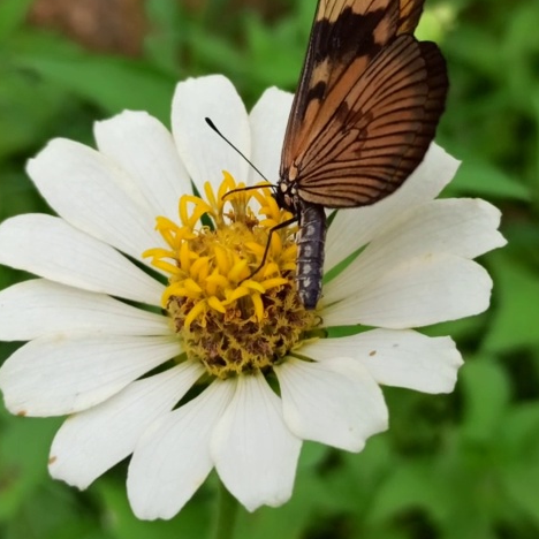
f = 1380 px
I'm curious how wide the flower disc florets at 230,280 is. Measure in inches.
I'd put it at 0.6 in.

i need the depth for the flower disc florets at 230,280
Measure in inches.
Somewhere near 6.1 in.

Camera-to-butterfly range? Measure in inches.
Around 5.7 in.

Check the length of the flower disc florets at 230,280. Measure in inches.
About 0.9 in.

